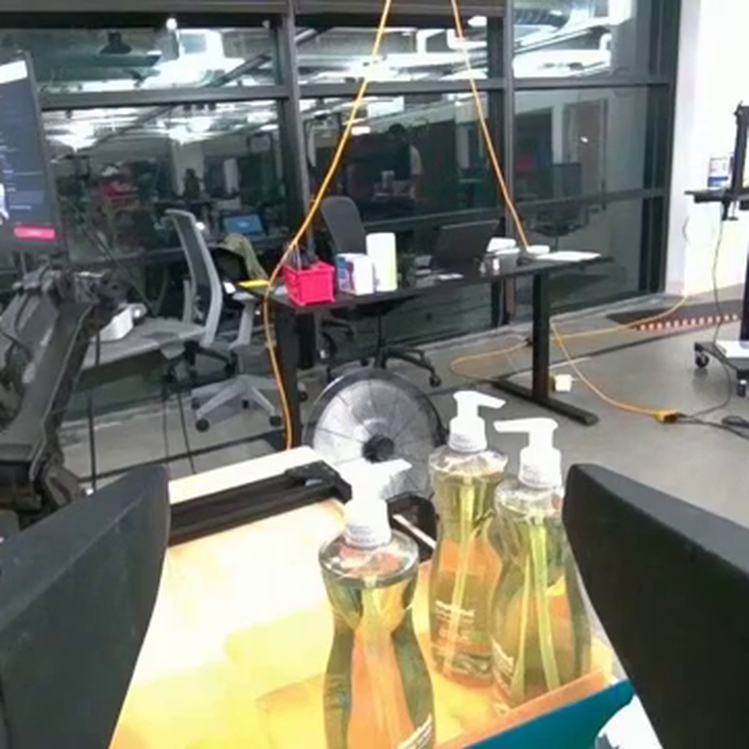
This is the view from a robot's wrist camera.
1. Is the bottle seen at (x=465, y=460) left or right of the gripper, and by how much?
The TCP must translate sideways to align with the bottle seen at (x=465, y=460), by 11.1cm right.
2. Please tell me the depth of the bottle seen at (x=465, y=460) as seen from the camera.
The bottle seen at (x=465, y=460) is at a depth of 53.4cm.
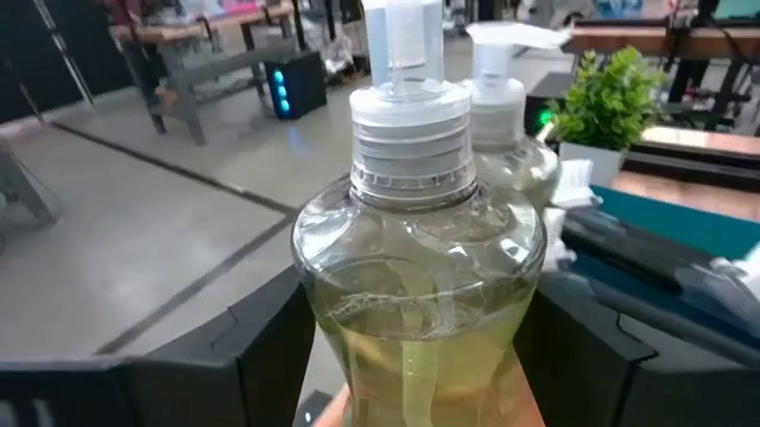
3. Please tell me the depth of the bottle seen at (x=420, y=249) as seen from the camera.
The bottle seen at (x=420, y=249) is at a depth of 8.1cm.
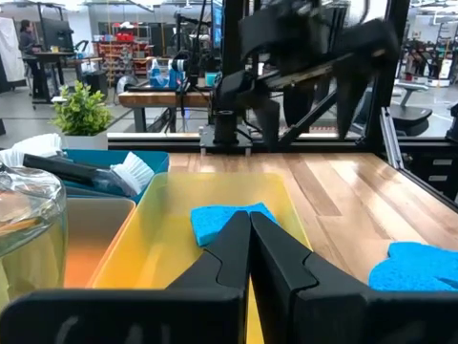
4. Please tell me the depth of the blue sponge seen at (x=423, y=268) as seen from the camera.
The blue sponge seen at (x=423, y=268) is at a depth of 35.3cm.
